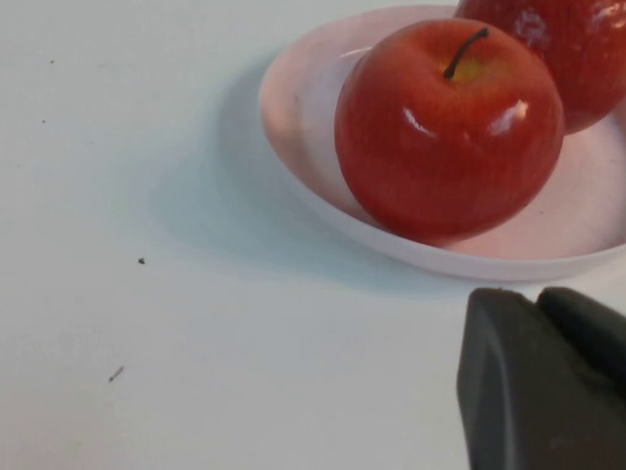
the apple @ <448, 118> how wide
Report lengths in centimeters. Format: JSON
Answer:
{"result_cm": 7.6}
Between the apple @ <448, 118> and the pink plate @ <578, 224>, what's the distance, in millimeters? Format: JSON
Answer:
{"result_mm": 95}
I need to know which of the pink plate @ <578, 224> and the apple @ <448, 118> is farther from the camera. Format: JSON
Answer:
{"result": "pink plate"}
